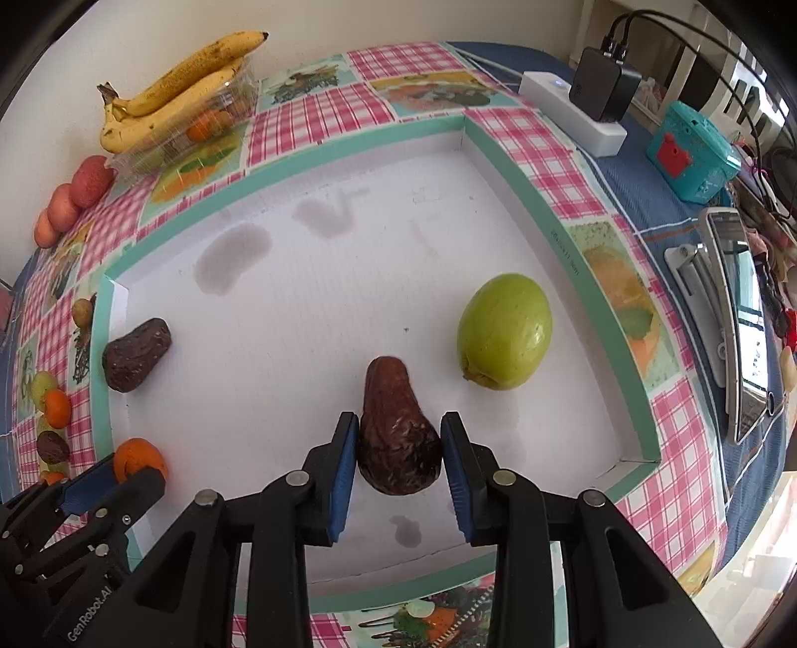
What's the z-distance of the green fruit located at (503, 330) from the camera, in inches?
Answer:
4.2
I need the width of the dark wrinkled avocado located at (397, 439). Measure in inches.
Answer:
1.1
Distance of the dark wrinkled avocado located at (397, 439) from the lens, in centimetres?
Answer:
10.1
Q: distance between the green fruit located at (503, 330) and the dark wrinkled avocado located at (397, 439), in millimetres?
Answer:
54
